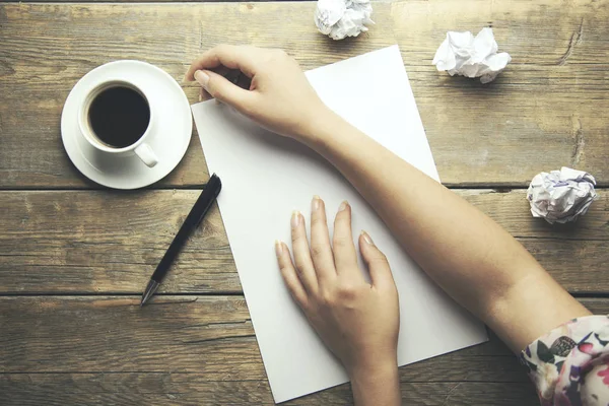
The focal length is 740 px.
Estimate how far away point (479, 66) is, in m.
0.705
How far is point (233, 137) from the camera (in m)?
0.712
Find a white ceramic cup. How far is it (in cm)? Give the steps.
Position in the image: (104, 146)
Edges: (86, 92), (152, 165)
Size in pixels = sqrt((152 - 86)**2 + (165 - 92)**2) = 98 px
Physical size ~ 8.8 cm
Depth = focal length * physical size / size in pixels = 740 * 8.8 / 98 = 66.4 cm
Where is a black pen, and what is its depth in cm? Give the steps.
Position in the image: (184, 234)
Edges: (140, 306), (218, 178)
Size in pixels = sqrt((218 - 140)**2 + (306 - 178)**2) = 150 px
Physical size ~ 14.1 cm
Depth = focal length * physical size / size in pixels = 740 * 14.1 / 150 = 69.6 cm
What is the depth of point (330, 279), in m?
0.679
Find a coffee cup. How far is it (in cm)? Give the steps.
Position in the image: (118, 120)
Edges: (91, 87), (153, 165)
Size in pixels = sqrt((153 - 91)**2 + (165 - 87)**2) = 100 px
Physical size ~ 9.1 cm
Depth = focal length * physical size / size in pixels = 740 * 9.1 / 100 = 67.3 cm
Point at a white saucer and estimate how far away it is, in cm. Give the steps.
Position in the image: (158, 140)
Edges: (78, 170), (180, 87)
Size in pixels = sqrt((180 - 78)**2 + (170 - 87)**2) = 132 px
Physical size ~ 12.4 cm
Depth = focal length * physical size / size in pixels = 740 * 12.4 / 132 = 69.5 cm
